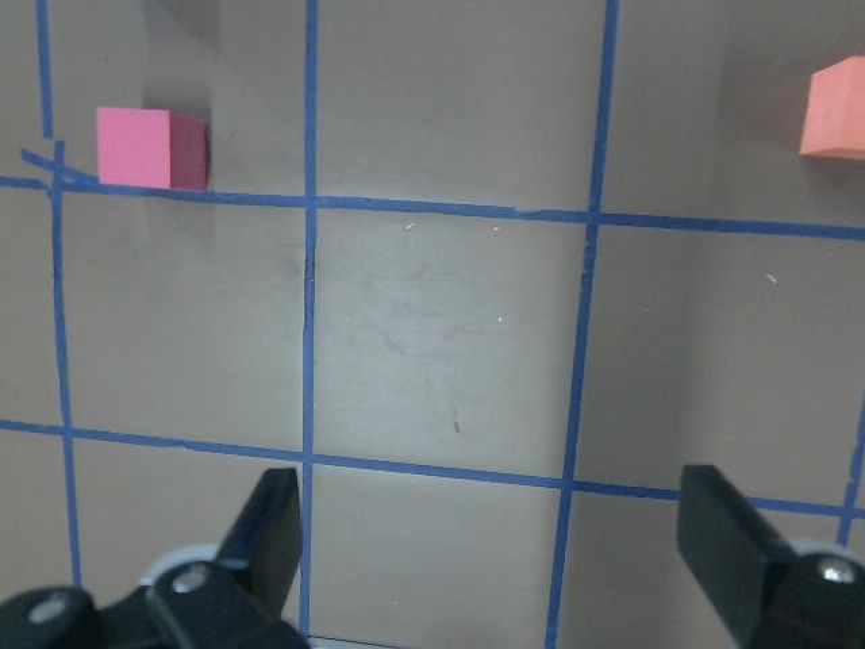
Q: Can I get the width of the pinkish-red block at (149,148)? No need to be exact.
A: 0.06 metres.
